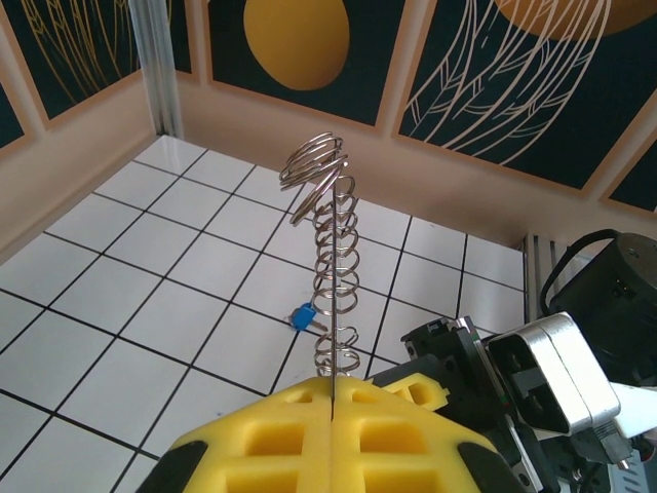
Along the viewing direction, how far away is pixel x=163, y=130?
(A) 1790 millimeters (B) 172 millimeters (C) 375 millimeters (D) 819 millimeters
(D)

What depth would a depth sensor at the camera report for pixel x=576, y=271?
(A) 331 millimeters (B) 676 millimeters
(B)

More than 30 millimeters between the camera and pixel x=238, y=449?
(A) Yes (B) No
(A)

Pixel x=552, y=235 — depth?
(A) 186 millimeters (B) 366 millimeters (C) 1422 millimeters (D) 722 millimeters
(D)

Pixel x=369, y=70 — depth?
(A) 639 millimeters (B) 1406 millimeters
(A)

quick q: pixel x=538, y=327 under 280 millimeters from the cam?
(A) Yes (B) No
(A)

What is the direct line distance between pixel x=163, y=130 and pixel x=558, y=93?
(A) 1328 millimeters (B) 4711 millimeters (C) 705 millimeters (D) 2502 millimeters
(C)

